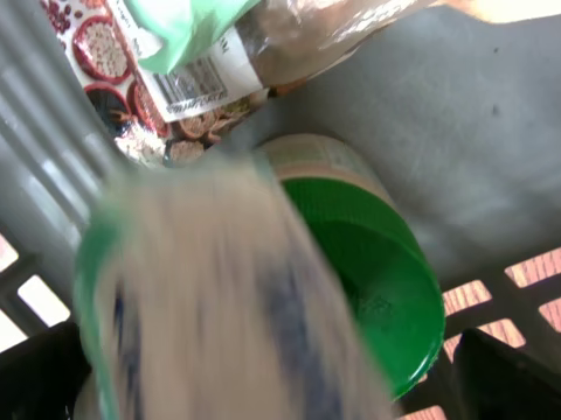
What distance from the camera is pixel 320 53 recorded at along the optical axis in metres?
0.120

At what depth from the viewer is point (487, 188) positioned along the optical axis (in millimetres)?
165

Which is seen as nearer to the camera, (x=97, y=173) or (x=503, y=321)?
(x=503, y=321)

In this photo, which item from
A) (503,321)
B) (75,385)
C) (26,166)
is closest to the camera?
(75,385)

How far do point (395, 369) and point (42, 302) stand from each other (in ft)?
0.505

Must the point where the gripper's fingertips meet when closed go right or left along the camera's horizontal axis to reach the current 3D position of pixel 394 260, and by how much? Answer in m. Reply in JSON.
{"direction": "right", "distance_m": 0.029}

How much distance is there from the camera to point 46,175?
0.171 m

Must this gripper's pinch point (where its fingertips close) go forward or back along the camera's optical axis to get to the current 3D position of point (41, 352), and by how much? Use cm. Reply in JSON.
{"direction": "back", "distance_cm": 1.8}

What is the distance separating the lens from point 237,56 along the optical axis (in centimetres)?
11.5

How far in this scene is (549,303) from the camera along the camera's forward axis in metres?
0.142

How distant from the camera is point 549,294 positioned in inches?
5.70

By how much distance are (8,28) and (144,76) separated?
7.0 centimetres

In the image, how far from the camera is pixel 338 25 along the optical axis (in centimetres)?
11.2

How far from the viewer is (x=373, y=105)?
15.5 cm

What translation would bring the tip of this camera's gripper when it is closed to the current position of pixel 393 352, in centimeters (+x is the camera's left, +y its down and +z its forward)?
(-3.2, 0.2, 0.0)

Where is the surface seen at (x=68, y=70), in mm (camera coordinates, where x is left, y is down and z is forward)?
(88, -58, 154)

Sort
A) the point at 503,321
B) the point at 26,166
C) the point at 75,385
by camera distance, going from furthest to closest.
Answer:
the point at 26,166, the point at 503,321, the point at 75,385

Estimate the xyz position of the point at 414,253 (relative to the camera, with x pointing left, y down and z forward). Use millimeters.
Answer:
(-30, 10, 87)

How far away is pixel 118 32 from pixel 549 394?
150 mm

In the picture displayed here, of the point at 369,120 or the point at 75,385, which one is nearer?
the point at 75,385

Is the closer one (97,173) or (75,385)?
(75,385)

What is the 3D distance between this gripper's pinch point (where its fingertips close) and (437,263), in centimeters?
11.4

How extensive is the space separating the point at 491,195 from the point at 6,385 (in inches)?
6.97

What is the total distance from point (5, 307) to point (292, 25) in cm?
15.6

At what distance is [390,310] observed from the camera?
9.1cm

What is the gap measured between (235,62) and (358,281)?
0.247 ft

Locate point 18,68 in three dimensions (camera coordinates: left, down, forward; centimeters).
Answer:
(10.9, -5.9, 15.3)
